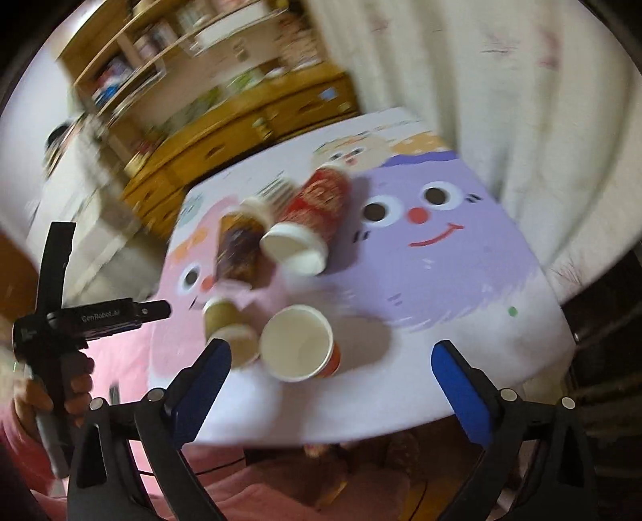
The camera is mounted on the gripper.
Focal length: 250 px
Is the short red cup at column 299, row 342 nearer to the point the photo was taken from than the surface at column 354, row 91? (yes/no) Yes.
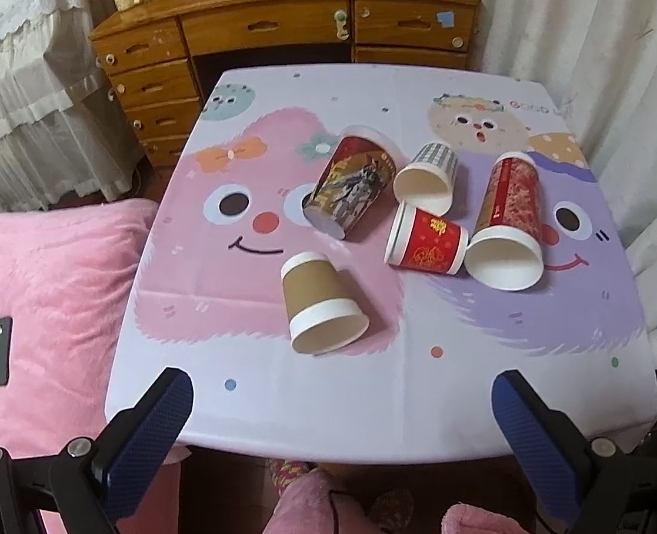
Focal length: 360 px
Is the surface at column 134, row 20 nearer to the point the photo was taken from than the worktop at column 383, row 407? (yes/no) No.
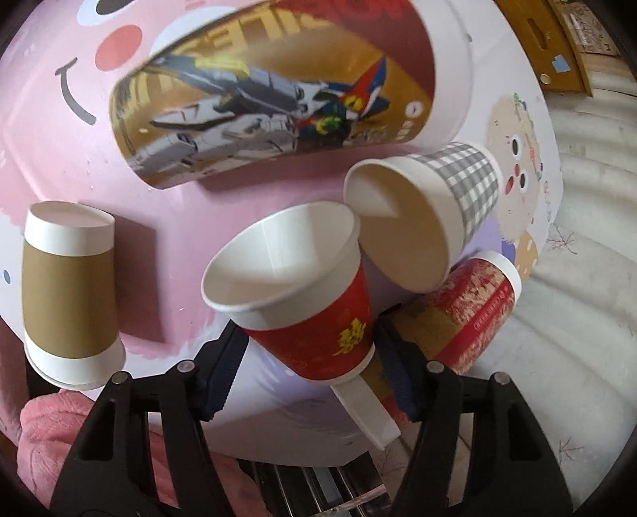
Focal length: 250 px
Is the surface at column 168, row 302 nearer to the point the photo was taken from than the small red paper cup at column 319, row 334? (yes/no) No.
